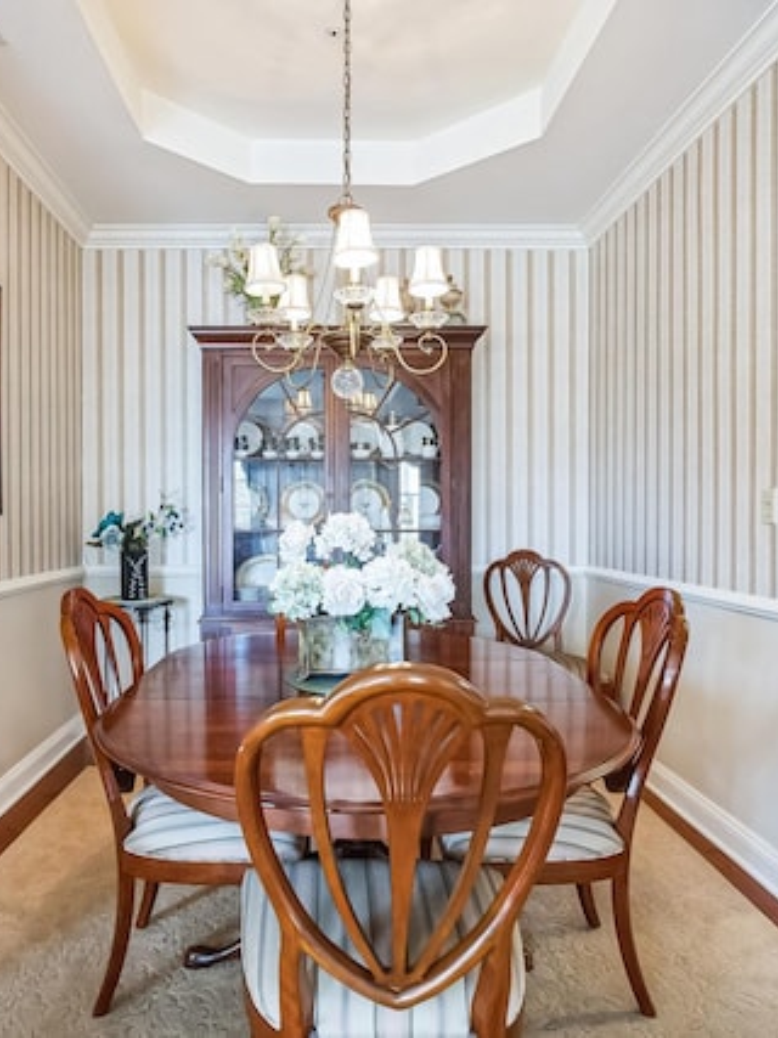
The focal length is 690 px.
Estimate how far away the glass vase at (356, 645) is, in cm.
164.0
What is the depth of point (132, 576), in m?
3.38
